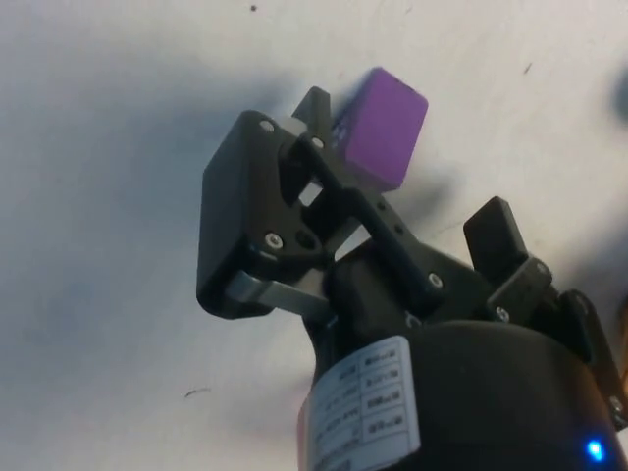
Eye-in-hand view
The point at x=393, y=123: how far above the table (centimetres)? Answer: 2.0
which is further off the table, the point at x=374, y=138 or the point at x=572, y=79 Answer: point at x=374, y=138
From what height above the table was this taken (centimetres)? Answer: 23.7
